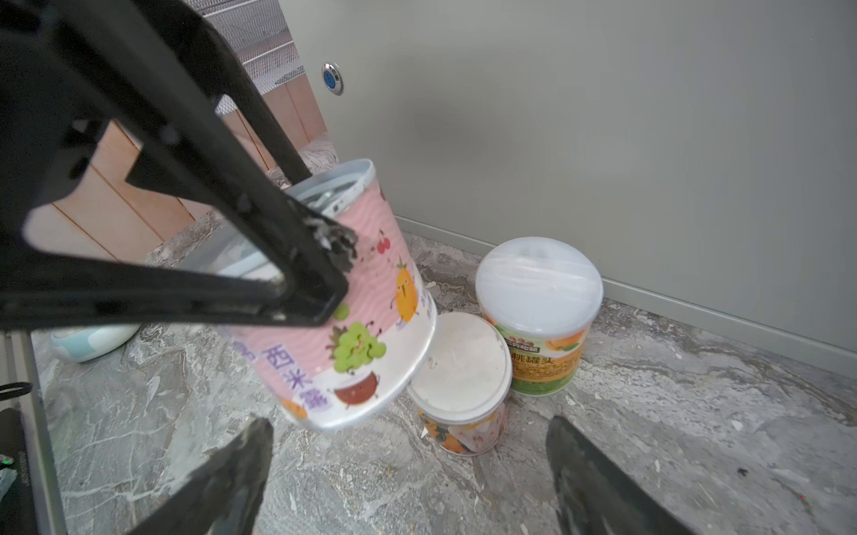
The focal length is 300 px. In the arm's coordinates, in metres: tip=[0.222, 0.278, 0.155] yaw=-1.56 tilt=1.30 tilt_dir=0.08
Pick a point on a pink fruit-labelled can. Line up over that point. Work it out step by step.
Pink fruit-labelled can: at (370, 315)
Where the gripper would land: (457, 520)
Gap right in the picture ≈ -0.003 m
Gap up in the picture ≈ 0.021 m
Picture right, in the arm's axes = (cos(yaw), sin(yaw)) = (cos(-1.56), sin(-1.56)) = (0.011, -1.000)
Picture up, in the arm's axes = (-sin(yaw), cos(yaw)) = (1.000, 0.011)
Move = gap right × picture right + gap up × picture up = -0.003 × (0.011, -1.000) + 0.021 × (1.000, 0.011) = (0.021, 0.003) m
Target = tip + move = (0.222, 0.278) + (0.021, 0.003) = (0.243, 0.281) m
Length of the move = √(0.021² + 0.003²) = 0.021 m
Lined up to begin with (within 0.02 m)? 0.021 ≥ 0.02, so no
